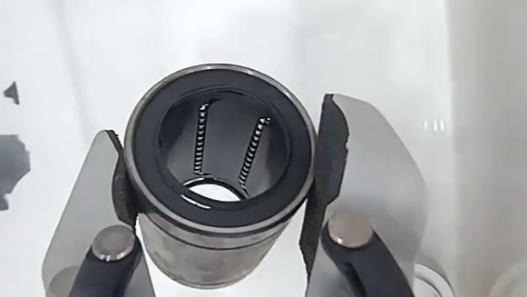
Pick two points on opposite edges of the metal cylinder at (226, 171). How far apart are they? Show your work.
Physical size ≈ 4.6 cm
Edge pixels: (135, 192), (313, 153)
Size in the image = √((313 − 135)² + (192 − 153)²) = 182 px
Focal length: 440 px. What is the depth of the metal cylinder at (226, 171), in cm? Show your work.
Depth = focal length × physical size / size in the image = 440 × 4.6 / 182 = 11.1 cm
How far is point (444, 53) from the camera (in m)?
0.181
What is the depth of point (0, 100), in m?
0.179
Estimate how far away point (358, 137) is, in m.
0.102
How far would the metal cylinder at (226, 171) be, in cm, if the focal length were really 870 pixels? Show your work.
Depth = focal length × physical size / size in the image = 870 × 4.6 / 182 = 22.0 cm
